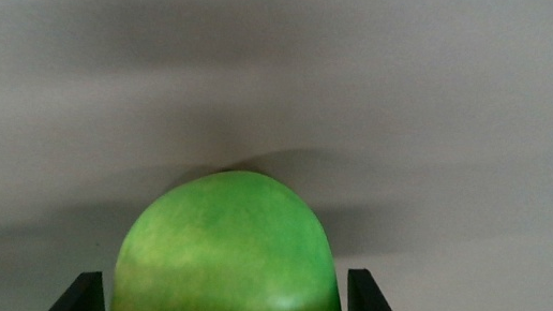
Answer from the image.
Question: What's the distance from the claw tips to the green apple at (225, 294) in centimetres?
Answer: 5.0 centimetres

